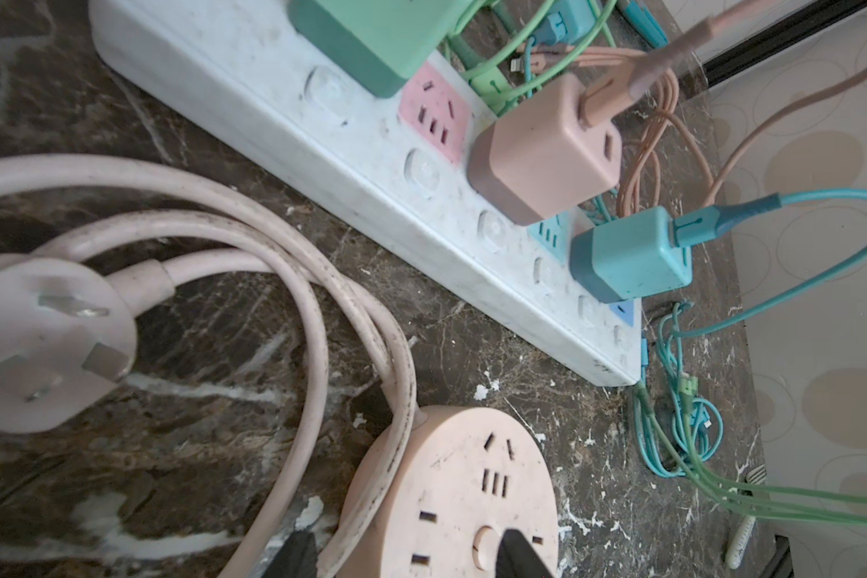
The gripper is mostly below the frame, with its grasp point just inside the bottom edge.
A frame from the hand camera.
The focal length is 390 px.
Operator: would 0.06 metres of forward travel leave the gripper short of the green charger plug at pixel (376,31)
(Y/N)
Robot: Y.
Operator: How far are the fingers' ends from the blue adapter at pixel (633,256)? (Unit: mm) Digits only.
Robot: 169
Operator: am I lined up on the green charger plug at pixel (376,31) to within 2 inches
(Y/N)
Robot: N.
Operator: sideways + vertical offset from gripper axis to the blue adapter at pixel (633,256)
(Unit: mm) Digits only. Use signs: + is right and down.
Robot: [113, -35]
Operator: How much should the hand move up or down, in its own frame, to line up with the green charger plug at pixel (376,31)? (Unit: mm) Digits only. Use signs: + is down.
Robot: -112
